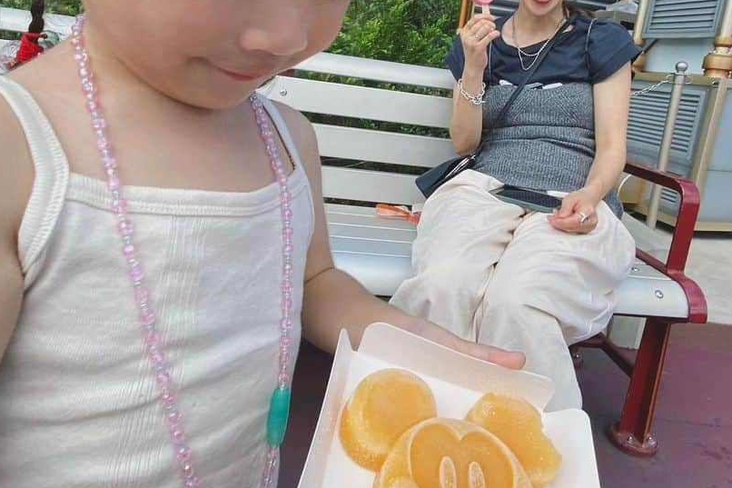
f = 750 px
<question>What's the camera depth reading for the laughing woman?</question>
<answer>About 1.66 m</answer>
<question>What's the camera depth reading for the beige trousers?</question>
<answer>About 1.35 m</answer>
